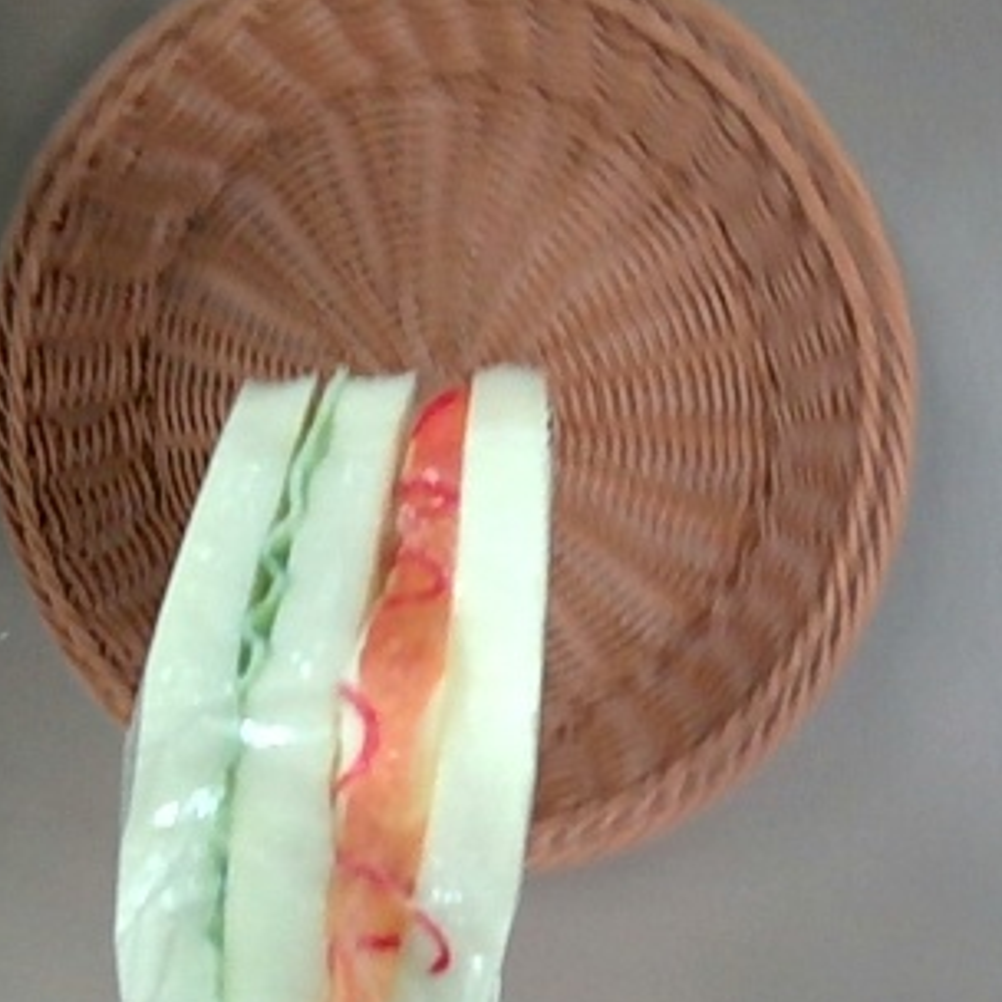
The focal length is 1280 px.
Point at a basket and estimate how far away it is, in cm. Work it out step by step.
Position in the image: (443, 149)
Endpoints: (20, 211), (899, 523)
Size in pixels = sqrt((899 - 20)**2 + (523 - 211)**2) = 933 px
Actual size ~ 28.7 cm
Depth = focal length * actual size / size in pixels = 1280 * 28.7 / 933 = 39.4 cm
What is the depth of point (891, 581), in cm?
43.9
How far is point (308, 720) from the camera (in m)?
0.16
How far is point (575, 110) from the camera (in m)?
0.40
